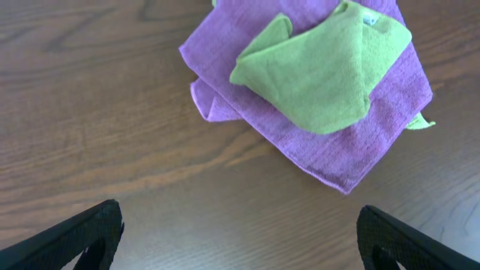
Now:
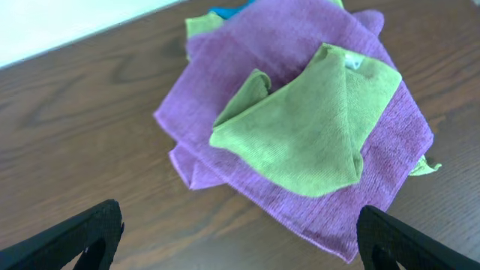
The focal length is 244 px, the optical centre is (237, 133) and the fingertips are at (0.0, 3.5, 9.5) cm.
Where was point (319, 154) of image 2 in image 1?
[333, 90]
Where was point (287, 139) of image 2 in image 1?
[303, 78]
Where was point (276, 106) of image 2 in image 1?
[295, 48]
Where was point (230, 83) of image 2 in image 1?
[253, 28]
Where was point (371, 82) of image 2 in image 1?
[384, 37]
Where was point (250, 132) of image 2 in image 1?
[270, 68]
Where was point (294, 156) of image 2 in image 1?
[308, 92]
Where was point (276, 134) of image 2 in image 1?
[293, 73]
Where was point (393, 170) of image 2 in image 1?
[393, 120]
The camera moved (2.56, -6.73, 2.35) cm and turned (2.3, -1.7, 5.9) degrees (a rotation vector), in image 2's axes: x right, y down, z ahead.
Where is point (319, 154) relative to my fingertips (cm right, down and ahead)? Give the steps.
Same point in image 1: (333, 90)
Lens distortion: small
Without the rotation = (333, 90) rotated by (-2.3, 1.7, -5.9) degrees = (336, 90)
Shift in y = 90 - 154 = -64 px
Pixels from centre = 90 - 133 = -43 px
Depth = (focal length × move down - pixels from centre × move ahead) / shift = (244 × (-6.73) - (-43) × 2.35) / (-64) = (-1642.12 - (-101.05)) / (-64) = -1541.07 / (-64) = 24.1 cm
Right of the camera = (x - centre x) × depth / focal length = (319 - 237) × 24.1 / 244 = 8.1 cm
Down from the camera = (y - centre y) × depth / focal length = (154 - 133) × 24.1 / 244 = 2.1 cm
From the fingertips = (right, down, depth) - fingertips = (8.1, 2.1, 24.1) - (0.0, 3.5, 9.5) = (8.1, -1.4, 14.6) cm
Between the fingers? no
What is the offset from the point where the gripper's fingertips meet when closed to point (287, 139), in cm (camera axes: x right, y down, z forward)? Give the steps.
Same point in image 1: (303, 78)
Lens distortion: small
Without the rotation = (303, 78) rotated by (-2.3, 1.7, -5.9) degrees = (305, 81)
Shift in y = 81 - 139 = -58 px
Pixels from centre = 81 - 133 = -52 px
Depth = (focal length × move down - pixels from centre × move ahead) / shift = (244 × (-6.73) - (-52) × 2.35) / (-58) = (-1642.12 - (-122.2)) / (-58) = -1519.92 / (-58) = 26.2 cm
Right of the camera = (x - centre x) × depth / focal length = (287 - 237) × 26.2 / 244 = 5.4 cm
Down from the camera = (y - centre y) × depth / focal length = (139 - 133) × 26.2 / 244 = 0.6 cm
From the fingertips = (right, down, depth) - fingertips = (5.4, 0.6, 26.2) - (0.0, 3.5, 9.5) = (5.4, -2.9, 16.7) cm
Between the fingers? no
